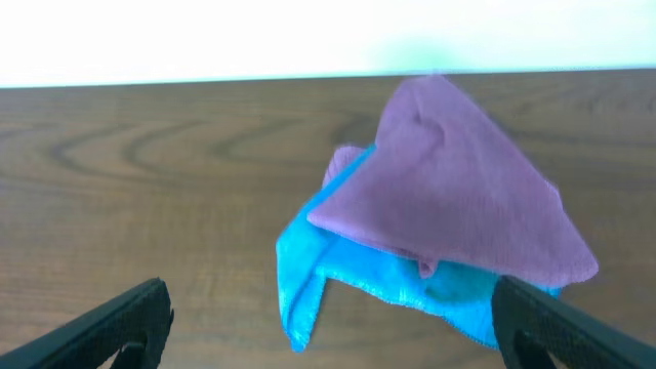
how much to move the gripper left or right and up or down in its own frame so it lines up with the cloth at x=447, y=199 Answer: 10 cm right, then 5 cm down.
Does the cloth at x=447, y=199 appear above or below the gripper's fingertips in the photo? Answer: Above.
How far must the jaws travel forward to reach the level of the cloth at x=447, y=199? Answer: ~17 cm.
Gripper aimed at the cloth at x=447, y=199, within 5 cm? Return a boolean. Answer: False
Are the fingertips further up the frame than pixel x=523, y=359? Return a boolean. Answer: True.
